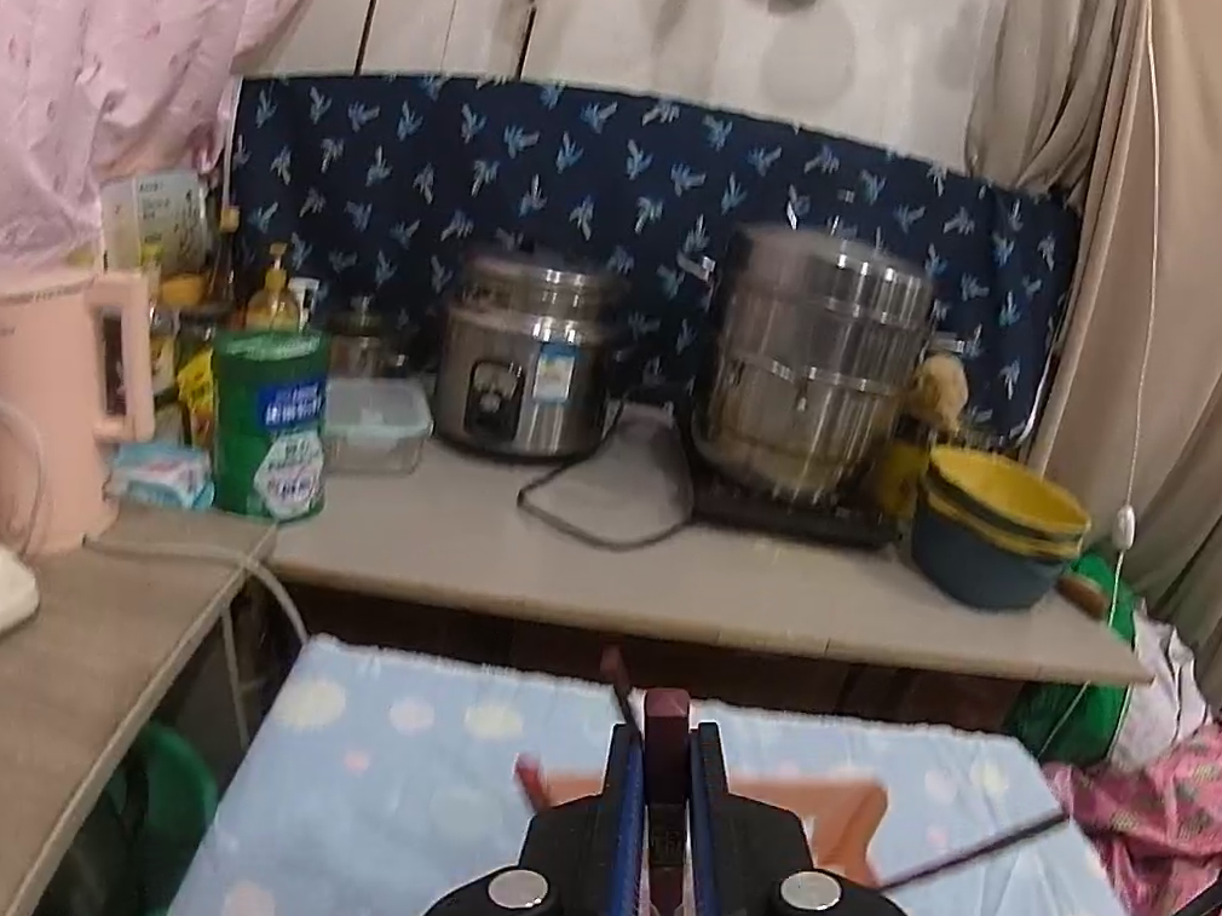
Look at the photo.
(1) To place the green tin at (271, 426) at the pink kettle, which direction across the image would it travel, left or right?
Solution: left
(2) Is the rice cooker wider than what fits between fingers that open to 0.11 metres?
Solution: yes
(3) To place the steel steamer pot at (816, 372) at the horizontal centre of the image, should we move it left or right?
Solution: left
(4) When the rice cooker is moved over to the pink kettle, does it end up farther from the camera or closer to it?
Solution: closer
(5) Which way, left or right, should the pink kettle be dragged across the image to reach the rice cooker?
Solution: right
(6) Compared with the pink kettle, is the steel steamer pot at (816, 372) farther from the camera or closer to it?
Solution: farther
